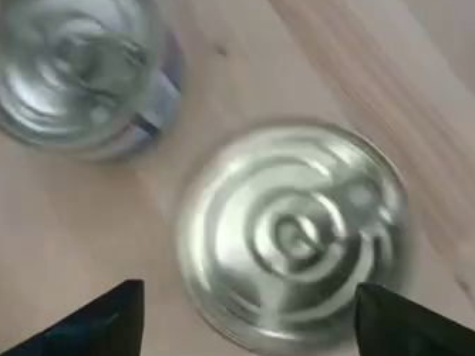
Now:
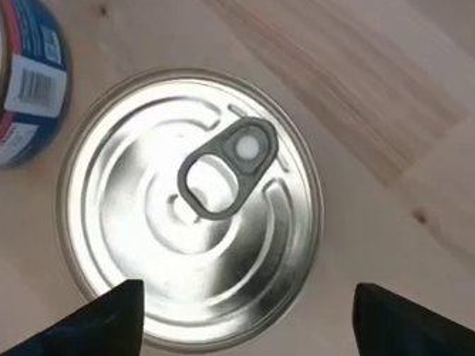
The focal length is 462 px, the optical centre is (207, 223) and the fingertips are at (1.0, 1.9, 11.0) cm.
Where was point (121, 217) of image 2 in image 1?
[229, 229]
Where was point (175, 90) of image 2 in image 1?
[310, 136]
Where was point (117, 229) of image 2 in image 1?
[222, 239]
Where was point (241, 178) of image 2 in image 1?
[347, 221]
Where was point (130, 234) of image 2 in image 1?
[232, 245]
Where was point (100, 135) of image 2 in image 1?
[233, 158]
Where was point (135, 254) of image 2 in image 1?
[232, 263]
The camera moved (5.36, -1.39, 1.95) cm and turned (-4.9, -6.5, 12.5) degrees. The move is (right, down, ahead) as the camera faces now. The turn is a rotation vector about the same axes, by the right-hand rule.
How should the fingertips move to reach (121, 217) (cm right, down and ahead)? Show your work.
In image 1: (229, 229)
Lens distortion: small
With the camera's turn undone = (229, 229) rotated by (4.9, 6.5, -12.5) degrees = (278, 179)
Disparity in x = 278 - 121 = 157 px
Pixels from centre = 278 - 207 = 71 px
Depth = (focal length * move right - pixels from centre * move ahead) / disparity = (462 * 5.36 - 71 * 1.95) / 157 = (2476.32 - 138.45) / 157 = 2337.87 / 157 = 14.9 cm
Right of the camera = (x - centre x) * depth / focal length = (121 - 207) * 14.9 / 462 = -2.8 cm
Down from the camera = (y - centre y) * depth / focal length = (217 - 223) * 14.9 / 462 = -0.2 cm
From the fingertips = (right, down, depth) - fingertips = (-2.8, -0.2, 14.9) - (1.0, 1.9, 11.0) = (-3.8, -2.1, 3.9) cm
Is that point where the fingertips would close? no
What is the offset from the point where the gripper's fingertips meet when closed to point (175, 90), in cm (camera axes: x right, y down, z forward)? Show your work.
In image 1: (310, 136)
Lens distortion: small
With the camera's turn undone = (310, 136) rotated by (4.9, 6.5, -12.5) degrees = (342, 64)
Disparity in x = 342 - 175 = 167 px
Pixels from centre = 342 - 207 = 135 px
Depth = (focal length * move right - pixels from centre * move ahead) / disparity = (462 * 5.36 - 135 * 1.95) / 167 = (2476.32 - 263.25) / 167 = 2213.07 / 167 = 13.3 cm
Right of the camera = (x - centre x) * depth / focal length = (175 - 207) * 13.3 / 462 = -0.9 cm
Down from the camera = (y - centre y) * depth / focal length = (90 - 223) * 13.3 / 462 = -3.8 cm
From the fingertips = (right, down, depth) - fingertips = (-0.9, -3.8, 13.3) - (1.0, 1.9, 11.0) = (-1.9, -5.7, 2.3) cm
Is that point where the fingertips would close? no
